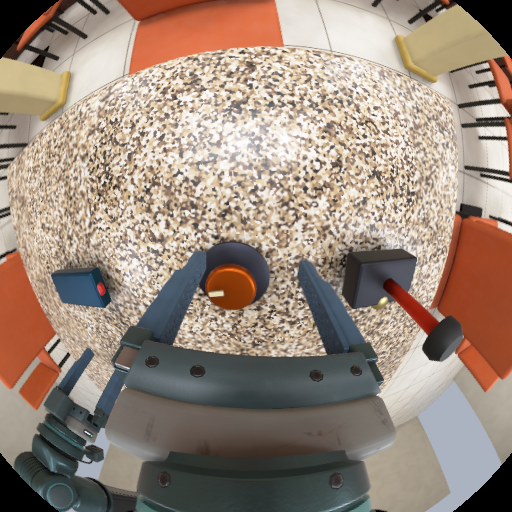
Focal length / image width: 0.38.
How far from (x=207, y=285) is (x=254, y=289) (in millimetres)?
51

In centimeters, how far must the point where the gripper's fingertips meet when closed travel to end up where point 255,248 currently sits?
6.0

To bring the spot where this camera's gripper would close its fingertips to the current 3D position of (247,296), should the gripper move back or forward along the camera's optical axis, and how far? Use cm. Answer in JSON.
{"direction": "forward", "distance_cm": 4.0}

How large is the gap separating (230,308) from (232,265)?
52 millimetres

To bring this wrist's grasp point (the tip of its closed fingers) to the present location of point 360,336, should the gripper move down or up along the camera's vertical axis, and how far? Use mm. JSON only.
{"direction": "down", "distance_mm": 33}

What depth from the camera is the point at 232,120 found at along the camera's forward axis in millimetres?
171

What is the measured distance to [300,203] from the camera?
20.7 cm

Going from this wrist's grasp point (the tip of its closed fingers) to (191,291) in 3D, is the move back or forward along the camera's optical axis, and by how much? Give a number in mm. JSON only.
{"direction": "back", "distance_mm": 45}

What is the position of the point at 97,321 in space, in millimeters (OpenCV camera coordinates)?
(-307, 127, 274)

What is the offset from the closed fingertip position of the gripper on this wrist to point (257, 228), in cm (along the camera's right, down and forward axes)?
(0.5, -3.8, 4.9)

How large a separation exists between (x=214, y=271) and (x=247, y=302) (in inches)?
1.98

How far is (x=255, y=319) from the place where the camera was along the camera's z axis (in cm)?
26.5

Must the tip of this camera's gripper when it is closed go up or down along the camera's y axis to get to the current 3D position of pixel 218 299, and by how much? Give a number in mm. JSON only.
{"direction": "down", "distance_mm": 41}

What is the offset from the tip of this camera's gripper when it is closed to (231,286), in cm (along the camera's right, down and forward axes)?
(-2.3, 2.5, 3.5)

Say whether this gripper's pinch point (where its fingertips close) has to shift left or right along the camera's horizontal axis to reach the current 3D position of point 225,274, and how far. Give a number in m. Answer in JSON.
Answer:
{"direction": "left", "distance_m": 0.028}

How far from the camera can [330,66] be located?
0.462ft

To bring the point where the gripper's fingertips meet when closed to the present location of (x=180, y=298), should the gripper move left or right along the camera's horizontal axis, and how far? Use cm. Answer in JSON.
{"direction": "left", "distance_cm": 3.9}

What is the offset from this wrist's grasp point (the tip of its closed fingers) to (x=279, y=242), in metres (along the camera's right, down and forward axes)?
(0.030, -0.023, 0.056)

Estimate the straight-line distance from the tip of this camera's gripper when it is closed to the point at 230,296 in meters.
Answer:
0.059

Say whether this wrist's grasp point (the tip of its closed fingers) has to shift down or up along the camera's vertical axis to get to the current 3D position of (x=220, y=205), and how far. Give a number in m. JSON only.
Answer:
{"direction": "up", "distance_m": 0.063}
